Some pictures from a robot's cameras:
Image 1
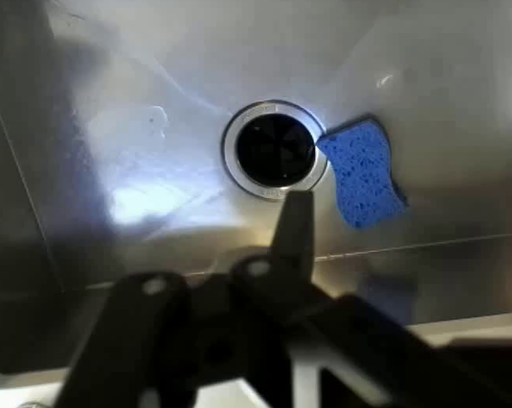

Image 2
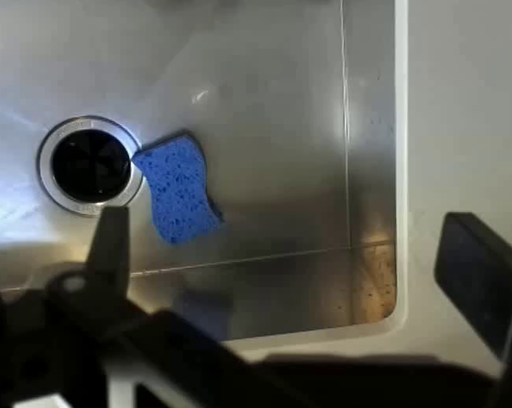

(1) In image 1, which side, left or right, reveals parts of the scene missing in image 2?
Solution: left
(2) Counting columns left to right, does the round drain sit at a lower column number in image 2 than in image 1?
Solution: yes
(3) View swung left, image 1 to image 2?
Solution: no
